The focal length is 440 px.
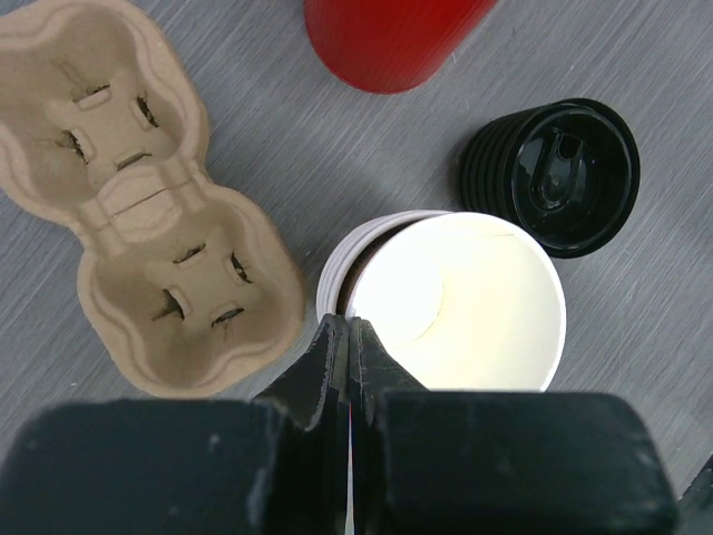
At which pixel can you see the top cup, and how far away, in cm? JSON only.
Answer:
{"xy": [468, 301], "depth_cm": 20.4}

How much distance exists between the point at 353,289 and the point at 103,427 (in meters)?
0.118

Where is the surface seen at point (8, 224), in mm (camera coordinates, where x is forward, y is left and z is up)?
(271, 219, 28)

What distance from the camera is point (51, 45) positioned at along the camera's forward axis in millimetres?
218

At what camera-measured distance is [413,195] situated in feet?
1.022

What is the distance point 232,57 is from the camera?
0.938 feet

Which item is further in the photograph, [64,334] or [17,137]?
[64,334]

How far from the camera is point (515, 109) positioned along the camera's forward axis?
319 mm

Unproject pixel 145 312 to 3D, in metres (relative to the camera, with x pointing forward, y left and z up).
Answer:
(0.243, 0.118, -0.024)

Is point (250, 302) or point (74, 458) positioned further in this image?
point (250, 302)

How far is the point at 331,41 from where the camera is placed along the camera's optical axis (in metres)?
0.261

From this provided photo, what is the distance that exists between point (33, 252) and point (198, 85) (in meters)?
0.150

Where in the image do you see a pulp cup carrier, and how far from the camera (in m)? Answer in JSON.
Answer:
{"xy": [139, 212], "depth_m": 0.223}

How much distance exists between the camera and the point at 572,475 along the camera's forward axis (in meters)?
0.031

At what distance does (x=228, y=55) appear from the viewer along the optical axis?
0.285 meters

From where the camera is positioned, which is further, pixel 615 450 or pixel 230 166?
pixel 230 166

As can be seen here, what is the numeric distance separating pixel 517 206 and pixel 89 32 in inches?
9.67

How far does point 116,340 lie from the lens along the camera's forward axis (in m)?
0.225

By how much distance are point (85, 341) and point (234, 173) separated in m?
0.147
